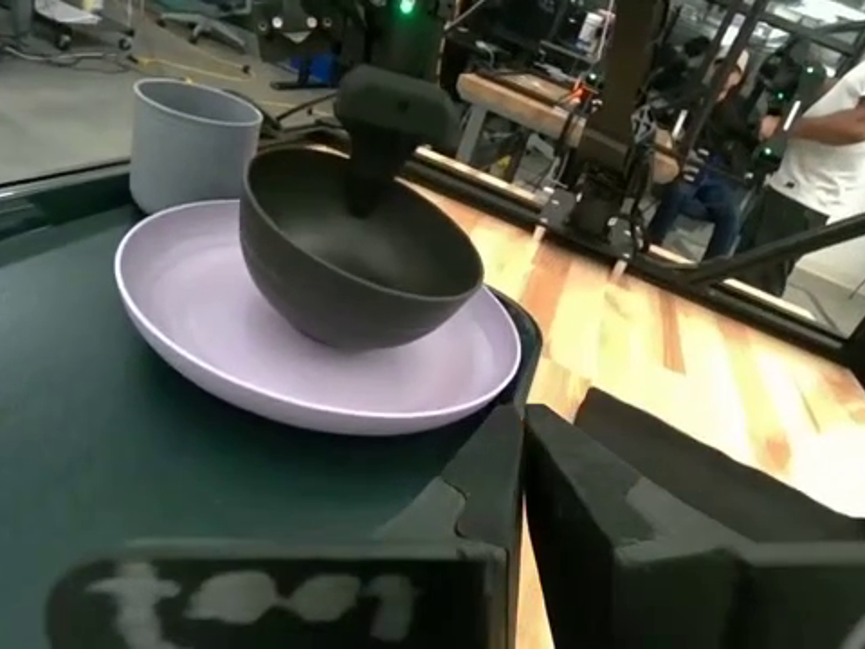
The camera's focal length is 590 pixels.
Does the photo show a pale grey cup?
Yes

